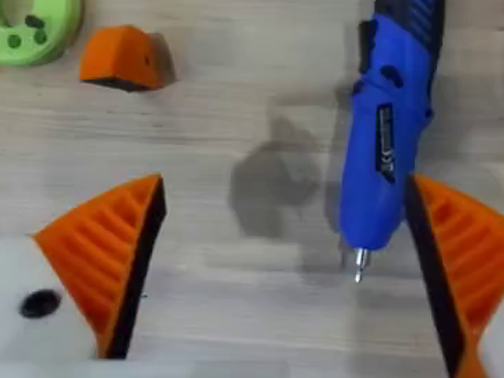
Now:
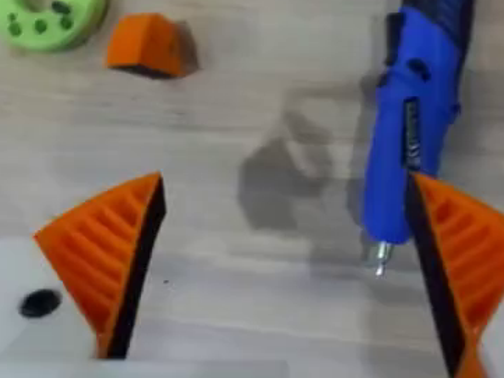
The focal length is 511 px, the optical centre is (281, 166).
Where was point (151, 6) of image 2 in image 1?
[125, 18]
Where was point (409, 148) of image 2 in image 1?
[383, 154]
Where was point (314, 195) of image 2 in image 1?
[297, 204]
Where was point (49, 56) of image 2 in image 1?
[23, 71]
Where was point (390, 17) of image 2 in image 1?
[363, 24]
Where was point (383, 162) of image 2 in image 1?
[360, 168]
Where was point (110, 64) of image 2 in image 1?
[86, 78]
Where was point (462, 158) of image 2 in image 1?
[439, 162]
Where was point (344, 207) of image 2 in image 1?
[324, 214]
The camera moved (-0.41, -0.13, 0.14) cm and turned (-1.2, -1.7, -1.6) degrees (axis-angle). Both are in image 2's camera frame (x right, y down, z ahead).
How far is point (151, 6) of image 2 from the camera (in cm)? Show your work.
Same point in image 1: (125, 18)
Lens distortion: small
Without the rotation = (125, 18) rotated by (1.2, 1.7, 1.6) degrees = (145, 4)
Disparity in x = 145 - 151 = -6 px, too small to triangulate
Estimated depth ≈ 36.9 cm
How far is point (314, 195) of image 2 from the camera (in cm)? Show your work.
Same point in image 1: (297, 204)
Lens distortion: small
Without the rotation = (297, 204) rotated by (1.2, 1.7, 1.6) degrees = (311, 194)
Disparity in x = 311 - 314 = -3 px, too small to triangulate
Estimated depth ≈ 37.2 cm
